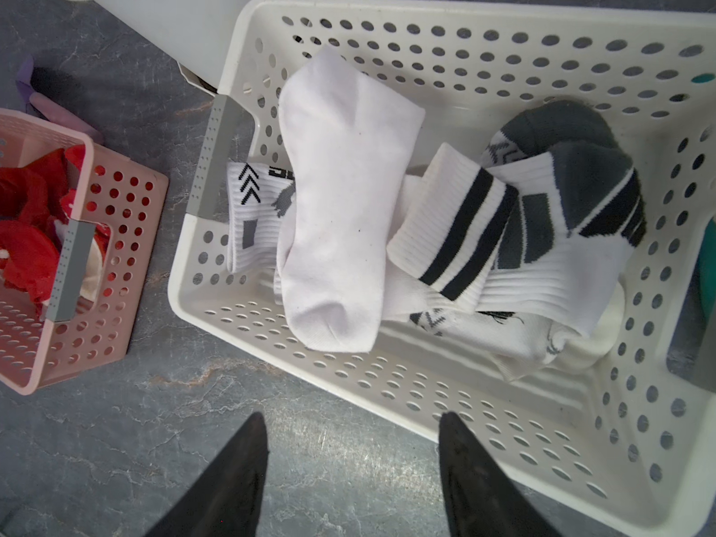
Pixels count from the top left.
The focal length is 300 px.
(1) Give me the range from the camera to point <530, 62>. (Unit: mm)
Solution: Approximately 173 millimeters.
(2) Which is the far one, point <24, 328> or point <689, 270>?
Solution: Point <24, 328>.
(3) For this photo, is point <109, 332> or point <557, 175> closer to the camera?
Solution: Point <557, 175>.
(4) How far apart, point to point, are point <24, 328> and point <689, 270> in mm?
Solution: Approximately 559 millimeters.
